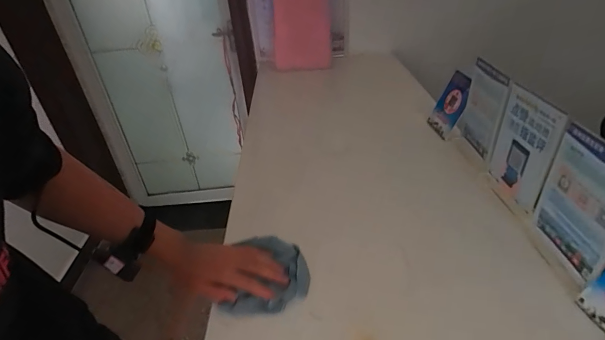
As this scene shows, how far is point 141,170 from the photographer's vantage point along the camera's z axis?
2.226 meters

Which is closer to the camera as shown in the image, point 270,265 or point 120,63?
point 270,265

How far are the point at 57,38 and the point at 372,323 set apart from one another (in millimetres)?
1794

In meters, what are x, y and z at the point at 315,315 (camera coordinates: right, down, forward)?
(0.020, 0.219, 0.533)

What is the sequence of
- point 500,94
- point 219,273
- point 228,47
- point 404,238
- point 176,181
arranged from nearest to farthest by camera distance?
point 219,273
point 500,94
point 404,238
point 228,47
point 176,181

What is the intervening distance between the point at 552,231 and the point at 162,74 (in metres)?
1.831

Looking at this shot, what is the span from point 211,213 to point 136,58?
3.505 feet

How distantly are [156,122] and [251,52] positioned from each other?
0.839 meters

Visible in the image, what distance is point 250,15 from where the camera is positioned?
145.6cm

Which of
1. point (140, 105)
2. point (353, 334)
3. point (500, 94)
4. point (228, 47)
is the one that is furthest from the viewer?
point (140, 105)

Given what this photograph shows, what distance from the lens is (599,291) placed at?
1.657 feet

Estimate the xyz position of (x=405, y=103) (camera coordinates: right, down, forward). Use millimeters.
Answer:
(448, -291, 1552)

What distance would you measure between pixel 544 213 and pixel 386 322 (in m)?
0.347

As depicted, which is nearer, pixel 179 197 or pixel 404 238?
pixel 404 238

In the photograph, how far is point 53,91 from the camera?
5.190ft

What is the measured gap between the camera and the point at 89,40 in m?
1.707

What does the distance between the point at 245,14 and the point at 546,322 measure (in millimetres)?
1413

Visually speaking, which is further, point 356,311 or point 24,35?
point 24,35

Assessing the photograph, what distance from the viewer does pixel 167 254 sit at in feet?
1.892

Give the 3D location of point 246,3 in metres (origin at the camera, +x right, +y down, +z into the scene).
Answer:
(-0.225, -0.668, 1.421)

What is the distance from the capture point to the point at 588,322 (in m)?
0.505

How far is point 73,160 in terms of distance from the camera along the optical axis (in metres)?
0.476

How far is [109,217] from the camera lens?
0.503 m
